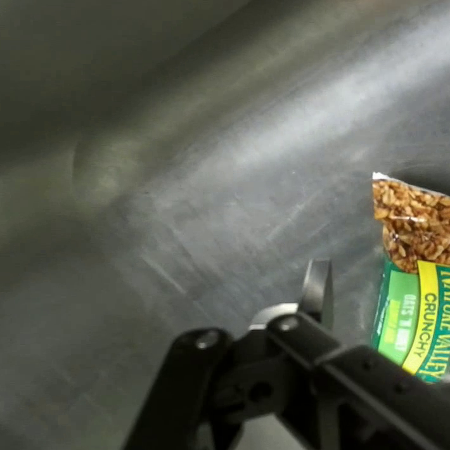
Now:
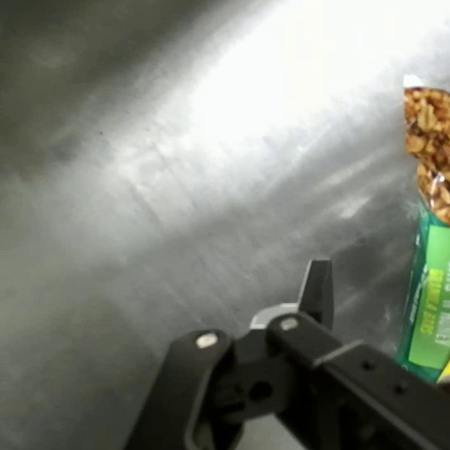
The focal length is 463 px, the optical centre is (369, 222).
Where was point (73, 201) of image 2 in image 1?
[126, 243]
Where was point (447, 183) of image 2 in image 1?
[403, 242]
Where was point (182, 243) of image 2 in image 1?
[207, 270]
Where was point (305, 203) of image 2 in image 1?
[301, 244]
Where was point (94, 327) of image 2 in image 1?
[147, 338]
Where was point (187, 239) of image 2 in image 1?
[211, 268]
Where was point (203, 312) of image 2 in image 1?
[222, 321]
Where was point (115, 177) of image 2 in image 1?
[157, 224]
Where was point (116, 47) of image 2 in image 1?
[160, 132]
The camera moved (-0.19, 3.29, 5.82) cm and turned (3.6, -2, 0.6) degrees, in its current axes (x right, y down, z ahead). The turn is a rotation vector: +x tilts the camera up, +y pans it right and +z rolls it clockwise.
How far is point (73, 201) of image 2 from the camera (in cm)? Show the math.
Match in image 1: (126, 243)
Lens distortion: small
Corrected for the turn = (126, 243) rotated by (-3.6, 2, -0.6) degrees = (145, 274)
Disparity in y = 274 - 201 = 73 px
Pixels from centre = 274 - 222 = 52 px
Depth = (focal length * move down - pixels from centre * move ahead) / disparity = (463 * 3.29 - 52 * 5.82) / 73 = (1523.27 - 302.64) / 73 = 1220.63 / 73 = 16.7 cm
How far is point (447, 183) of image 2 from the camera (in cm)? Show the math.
Match in image 1: (403, 242)
Lens distortion: small
Corrected for the turn = (403, 242) rotated by (-3.6, 2, -0.6) degrees = (420, 271)
Disparity in y = 271 - 183 = 88 px
Pixels from centre = 271 - 222 = 49 px
Depth = (focal length * move down - pixels from centre * move ahead) / disparity = (463 * 3.29 - 49 * 5.82) / 88 = (1523.27 - 285.18) / 88 = 1238.09 / 88 = 14.1 cm
